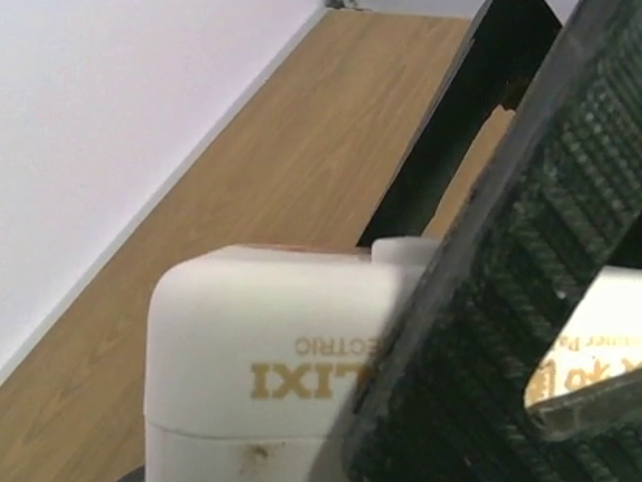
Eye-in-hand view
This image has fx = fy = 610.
What margin of depth does the spot at pixel (265,42) have over the spot at pixel (58,157)?
(A) 6.0 inches
(B) 2.6 inches
(C) 4.0 inches
(D) 9.2 inches
A
Find how much deeper the spot at pixel (145,126) is than the spot at pixel (383,182) in this image.
(A) 3.1 inches
(B) 1.6 inches
A
Let me know the depth of the spot at pixel (58,478).
(A) 55.2 inches
(B) 15.9 inches
(C) 102.9 inches
(D) 29.6 inches
B
Please report the distance between the lens and the spot at pixel (10,136).
(A) 9.9 inches
(B) 34.1 inches
(C) 63.4 inches
(D) 18.4 inches
D
Could you tell me how far apart the spot at pixel (58,157) and the spot at pixel (145,126) really are?
(A) 2.0 inches
(B) 3.4 inches
(C) 1.2 inches
B
dist the spot at pixel (457,151) to the spot at pixel (58,478)?
(A) 15.5 inches
(B) 30.9 inches
A
